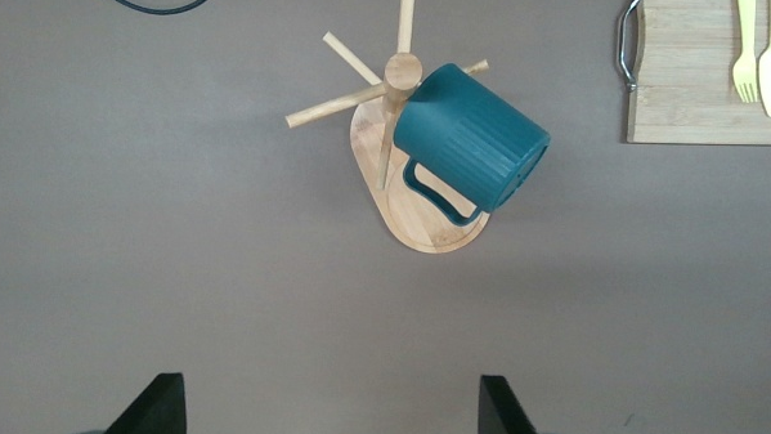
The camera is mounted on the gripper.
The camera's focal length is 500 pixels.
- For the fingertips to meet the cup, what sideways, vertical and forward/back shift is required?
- right 2.9 inches, up 4.1 inches, forward 7.3 inches
